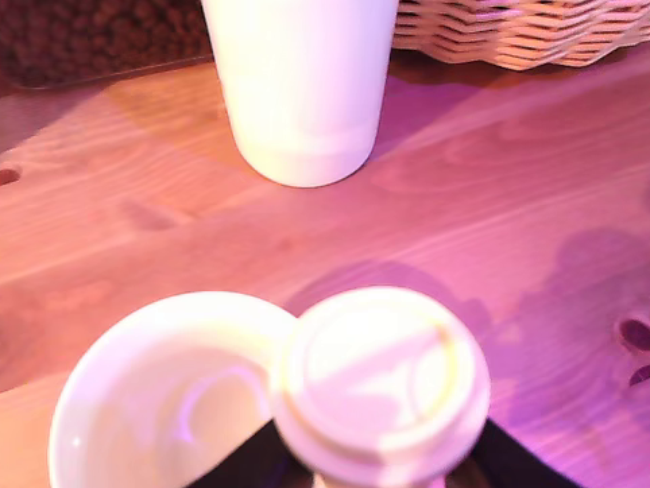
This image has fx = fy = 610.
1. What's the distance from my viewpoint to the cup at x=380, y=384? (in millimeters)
I'd estimate 91 mm.
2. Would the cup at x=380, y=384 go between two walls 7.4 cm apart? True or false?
true
